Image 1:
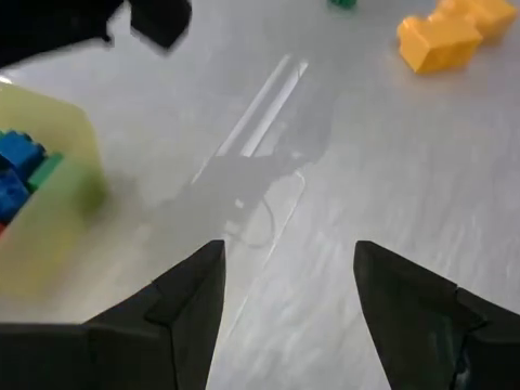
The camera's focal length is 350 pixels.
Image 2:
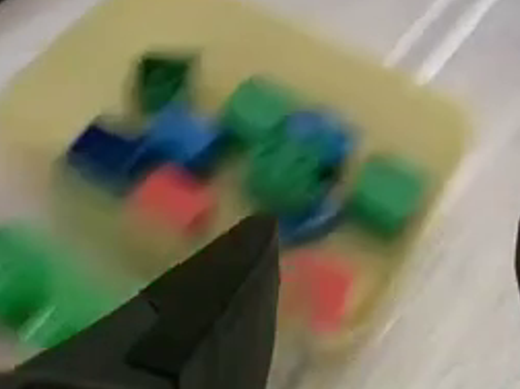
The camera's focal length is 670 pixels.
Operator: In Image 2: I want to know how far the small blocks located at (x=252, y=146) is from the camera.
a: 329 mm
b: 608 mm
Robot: a: 329 mm
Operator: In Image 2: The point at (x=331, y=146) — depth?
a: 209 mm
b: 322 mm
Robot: b: 322 mm
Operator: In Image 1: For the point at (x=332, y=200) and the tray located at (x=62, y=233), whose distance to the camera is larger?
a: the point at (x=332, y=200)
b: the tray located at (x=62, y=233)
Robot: a: the point at (x=332, y=200)
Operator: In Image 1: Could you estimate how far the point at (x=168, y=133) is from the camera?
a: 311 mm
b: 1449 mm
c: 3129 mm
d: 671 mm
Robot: a: 311 mm
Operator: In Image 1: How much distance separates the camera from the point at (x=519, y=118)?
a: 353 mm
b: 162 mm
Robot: a: 353 mm
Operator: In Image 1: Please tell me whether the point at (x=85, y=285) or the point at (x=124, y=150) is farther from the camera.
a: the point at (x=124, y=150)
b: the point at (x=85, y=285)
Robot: a: the point at (x=124, y=150)
